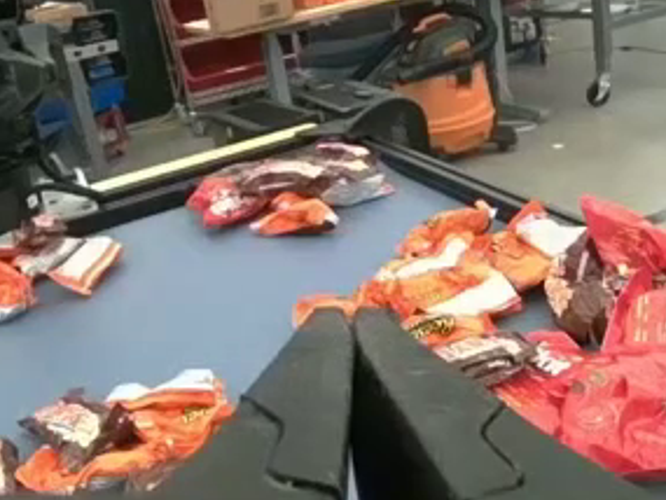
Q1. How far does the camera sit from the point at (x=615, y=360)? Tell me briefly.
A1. 0.36m.

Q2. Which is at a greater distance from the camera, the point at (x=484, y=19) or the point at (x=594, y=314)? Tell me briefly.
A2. Looks like the point at (x=484, y=19).

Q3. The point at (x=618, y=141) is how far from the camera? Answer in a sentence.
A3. It's 3.28m away.

